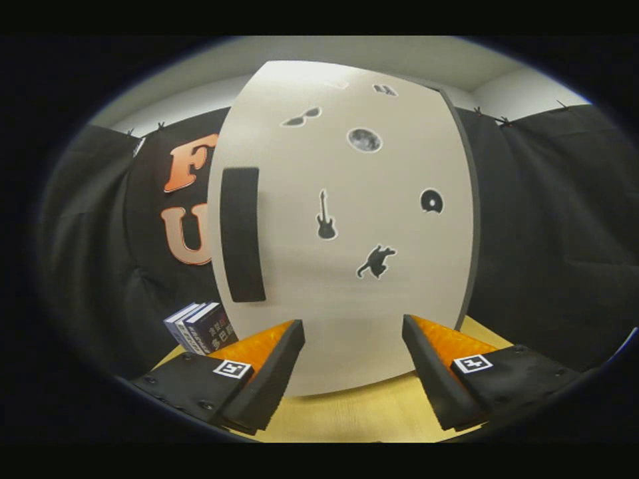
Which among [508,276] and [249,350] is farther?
[508,276]

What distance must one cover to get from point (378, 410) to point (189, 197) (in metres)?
1.052

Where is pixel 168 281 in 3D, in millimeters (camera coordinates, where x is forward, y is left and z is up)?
(846, 735, -216)

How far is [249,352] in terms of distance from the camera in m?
0.102

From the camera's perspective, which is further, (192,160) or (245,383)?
(192,160)

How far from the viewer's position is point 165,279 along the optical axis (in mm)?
845

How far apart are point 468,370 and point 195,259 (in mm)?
966

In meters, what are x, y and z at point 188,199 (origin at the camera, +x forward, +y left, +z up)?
(0.817, 0.582, 0.204)

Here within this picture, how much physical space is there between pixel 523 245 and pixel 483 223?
0.292m

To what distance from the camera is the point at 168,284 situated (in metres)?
0.846

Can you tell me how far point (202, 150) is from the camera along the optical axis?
836 millimetres

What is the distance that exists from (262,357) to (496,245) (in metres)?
1.079

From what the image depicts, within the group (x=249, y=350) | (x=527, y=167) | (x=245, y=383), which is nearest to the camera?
(x=245, y=383)

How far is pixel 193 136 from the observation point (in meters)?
0.859

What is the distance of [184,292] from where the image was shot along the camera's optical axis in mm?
843

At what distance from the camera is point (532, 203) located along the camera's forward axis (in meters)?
0.667

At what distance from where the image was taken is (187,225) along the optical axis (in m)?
0.814
